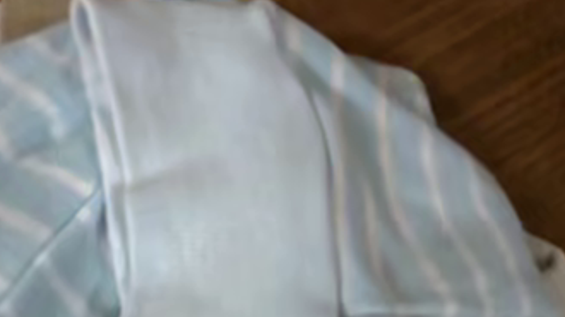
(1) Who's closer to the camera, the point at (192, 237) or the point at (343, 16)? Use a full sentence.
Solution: Depth-wise, of the point at (192, 237) and the point at (343, 16), the nearer is the point at (192, 237).
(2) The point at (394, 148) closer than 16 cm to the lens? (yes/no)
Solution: yes
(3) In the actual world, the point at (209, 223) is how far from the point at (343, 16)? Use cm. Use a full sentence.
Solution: Measured in 3D, the distance from the point at (209, 223) to the point at (343, 16) is 8.9 cm.
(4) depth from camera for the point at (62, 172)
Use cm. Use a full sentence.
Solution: The camera is separated from the point at (62, 172) by 10.5 cm.
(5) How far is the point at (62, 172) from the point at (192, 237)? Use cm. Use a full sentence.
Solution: In the real scene, the point at (62, 172) and the point at (192, 237) are separated by 3.1 cm, point to point.
